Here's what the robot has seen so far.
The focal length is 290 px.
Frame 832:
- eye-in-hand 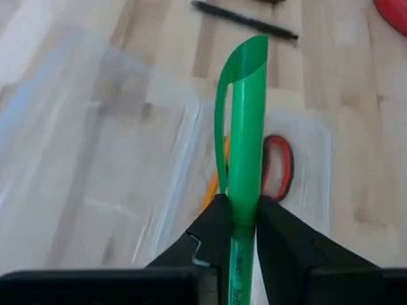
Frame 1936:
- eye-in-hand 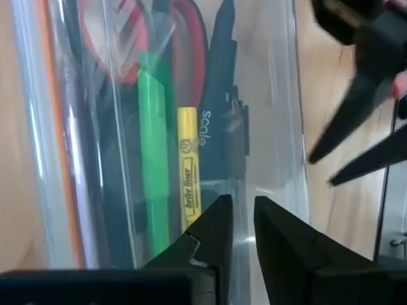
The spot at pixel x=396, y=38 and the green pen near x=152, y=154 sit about 0.135 metres from each other.
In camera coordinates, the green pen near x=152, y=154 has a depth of 0.130 metres.
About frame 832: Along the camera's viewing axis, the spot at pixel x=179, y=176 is 0.284 metres out.
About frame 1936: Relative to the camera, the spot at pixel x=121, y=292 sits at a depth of 0.035 metres.
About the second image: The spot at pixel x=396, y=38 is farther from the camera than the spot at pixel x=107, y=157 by 0.023 metres.
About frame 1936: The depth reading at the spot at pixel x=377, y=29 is 0.149 metres.
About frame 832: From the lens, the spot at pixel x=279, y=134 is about 0.311 metres away.
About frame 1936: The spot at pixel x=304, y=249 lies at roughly 0.064 metres from the camera.
